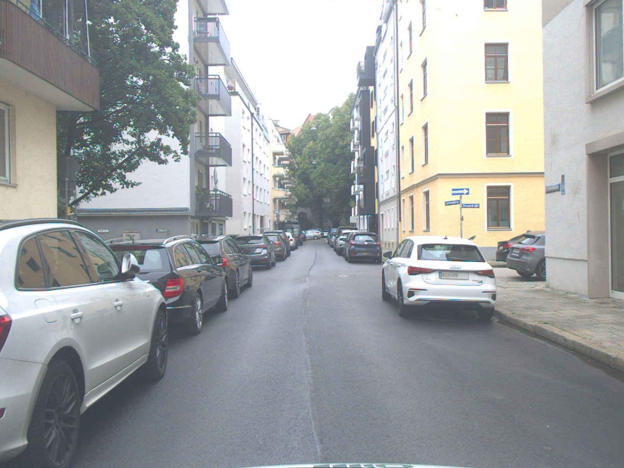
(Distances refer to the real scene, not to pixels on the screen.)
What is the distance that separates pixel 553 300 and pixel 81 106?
11.3 m

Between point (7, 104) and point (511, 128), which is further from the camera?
point (511, 128)

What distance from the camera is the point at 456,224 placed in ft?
96.6

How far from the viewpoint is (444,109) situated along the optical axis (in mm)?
29423

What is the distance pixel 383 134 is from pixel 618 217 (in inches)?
1539

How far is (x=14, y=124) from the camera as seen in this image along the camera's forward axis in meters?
12.7

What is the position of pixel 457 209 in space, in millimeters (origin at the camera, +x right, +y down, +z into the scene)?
(6832, -1117, 29429)

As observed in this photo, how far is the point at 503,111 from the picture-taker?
96.6ft

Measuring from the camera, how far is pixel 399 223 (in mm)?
42173

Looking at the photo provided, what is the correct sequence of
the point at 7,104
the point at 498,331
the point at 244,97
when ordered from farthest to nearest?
1. the point at 244,97
2. the point at 7,104
3. the point at 498,331

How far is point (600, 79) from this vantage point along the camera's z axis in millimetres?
12642

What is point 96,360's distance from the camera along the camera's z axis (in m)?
4.68

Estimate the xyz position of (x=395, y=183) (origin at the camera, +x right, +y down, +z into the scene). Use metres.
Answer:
(5.91, -3.39, 44.51)

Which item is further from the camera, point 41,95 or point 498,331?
point 41,95

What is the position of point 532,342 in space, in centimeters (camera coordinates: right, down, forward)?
(317, 148, 896)

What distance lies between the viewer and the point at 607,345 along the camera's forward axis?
7.89 m

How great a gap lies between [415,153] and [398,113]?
24.4ft

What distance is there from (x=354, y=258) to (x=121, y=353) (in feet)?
86.5

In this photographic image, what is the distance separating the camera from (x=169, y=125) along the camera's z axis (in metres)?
19.4

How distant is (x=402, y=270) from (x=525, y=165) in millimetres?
19860

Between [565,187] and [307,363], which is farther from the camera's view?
[565,187]

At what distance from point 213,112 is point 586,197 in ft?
82.7

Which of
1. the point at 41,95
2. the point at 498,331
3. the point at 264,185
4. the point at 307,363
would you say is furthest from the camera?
the point at 264,185
